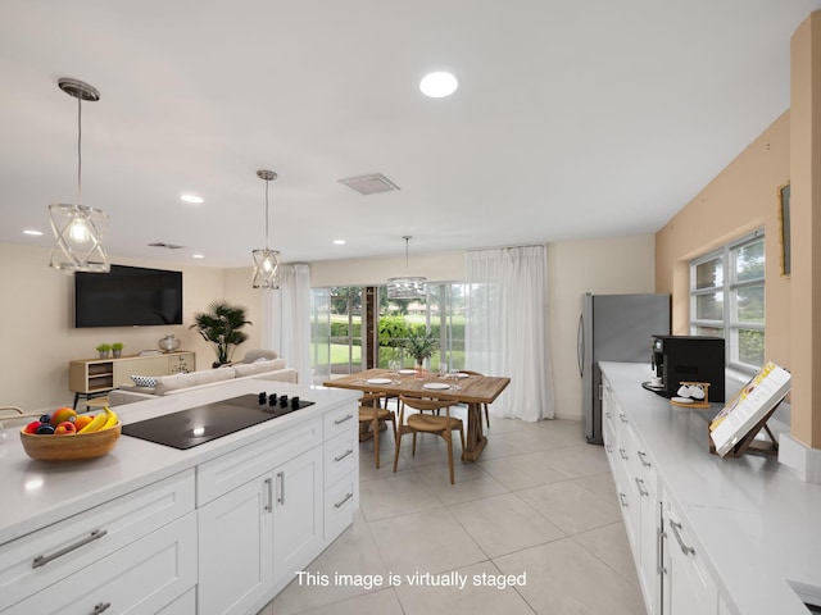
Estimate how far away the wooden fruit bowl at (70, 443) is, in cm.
127.4
